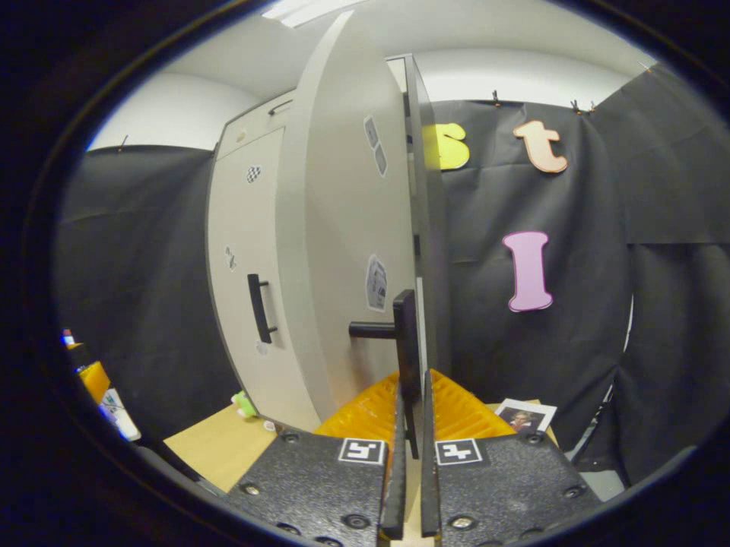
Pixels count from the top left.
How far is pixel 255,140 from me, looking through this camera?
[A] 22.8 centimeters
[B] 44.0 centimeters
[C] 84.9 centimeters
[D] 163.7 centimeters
B
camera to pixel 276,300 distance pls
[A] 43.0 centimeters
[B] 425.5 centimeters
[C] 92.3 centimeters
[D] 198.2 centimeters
A
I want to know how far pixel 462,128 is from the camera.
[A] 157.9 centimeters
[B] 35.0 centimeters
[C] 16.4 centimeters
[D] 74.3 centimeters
D
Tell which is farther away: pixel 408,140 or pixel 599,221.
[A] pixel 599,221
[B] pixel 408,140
A
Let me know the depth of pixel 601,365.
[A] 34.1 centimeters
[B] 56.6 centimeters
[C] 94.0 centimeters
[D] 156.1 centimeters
B
